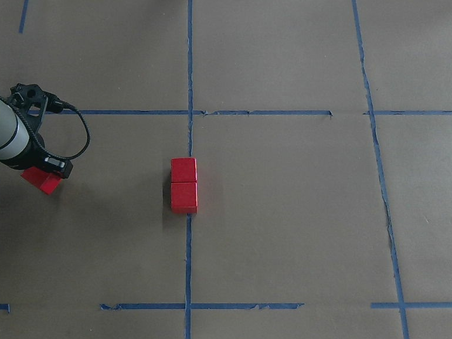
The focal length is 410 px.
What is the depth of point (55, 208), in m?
0.82
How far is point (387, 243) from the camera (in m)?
0.80
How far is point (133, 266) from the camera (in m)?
0.78
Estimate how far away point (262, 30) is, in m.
0.98
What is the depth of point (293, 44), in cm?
97.0
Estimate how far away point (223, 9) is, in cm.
99.7
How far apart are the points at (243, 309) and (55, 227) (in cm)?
39.3
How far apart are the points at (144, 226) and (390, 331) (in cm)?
49.2
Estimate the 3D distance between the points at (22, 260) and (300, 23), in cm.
80.3
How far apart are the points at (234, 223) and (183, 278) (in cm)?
14.4
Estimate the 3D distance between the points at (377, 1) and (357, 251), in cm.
62.3
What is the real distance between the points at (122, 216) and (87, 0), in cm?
55.2
